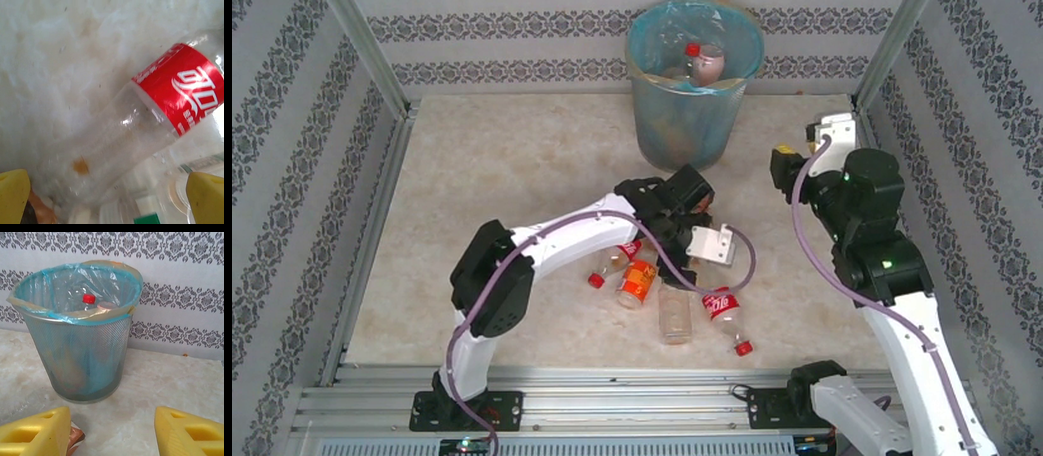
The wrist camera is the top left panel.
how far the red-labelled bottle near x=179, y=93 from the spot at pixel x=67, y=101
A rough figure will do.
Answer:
12 centimeters
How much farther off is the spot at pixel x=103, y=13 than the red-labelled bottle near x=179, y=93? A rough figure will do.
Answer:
8 centimeters
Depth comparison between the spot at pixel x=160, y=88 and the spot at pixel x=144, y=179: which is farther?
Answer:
the spot at pixel x=144, y=179
